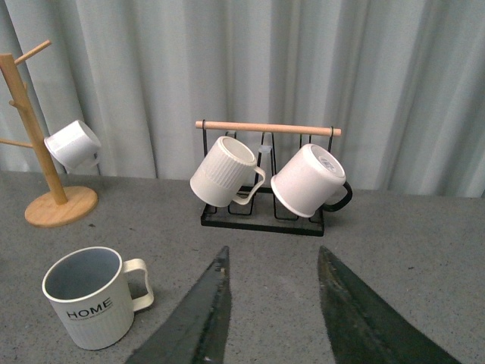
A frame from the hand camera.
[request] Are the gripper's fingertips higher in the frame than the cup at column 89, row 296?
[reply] Yes.
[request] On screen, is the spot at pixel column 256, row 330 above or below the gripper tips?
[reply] The spot at pixel column 256, row 330 appears below the gripper tips in the picture.
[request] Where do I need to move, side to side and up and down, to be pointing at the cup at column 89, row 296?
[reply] Shift 17 cm to the left and 18 cm down.
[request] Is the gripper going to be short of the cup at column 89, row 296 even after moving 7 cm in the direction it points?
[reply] Yes
